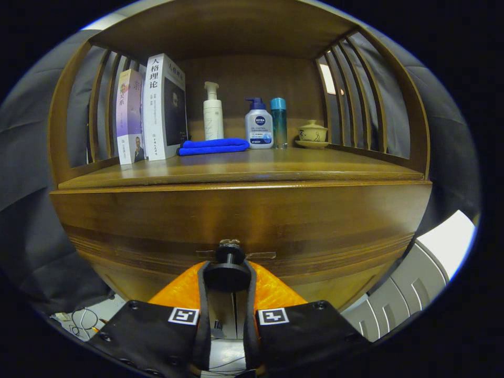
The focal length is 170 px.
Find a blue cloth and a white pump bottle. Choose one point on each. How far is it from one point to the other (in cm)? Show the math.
Blue cloth: at (232, 145), depth ~ 31.4 cm
White pump bottle: at (213, 127), depth ~ 34.5 cm
Difference in the image plane ~ 7.1 cm
Depth difference = 34.5 - 31.4 = 3.1 cm
Distance = sqrt(difference in the image plane**2 + depth difference**2) = sqrt(7.1**2 + 3.1**2) = 7.7 cm
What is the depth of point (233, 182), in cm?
15.2
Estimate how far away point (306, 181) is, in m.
0.14
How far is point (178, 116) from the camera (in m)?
0.34
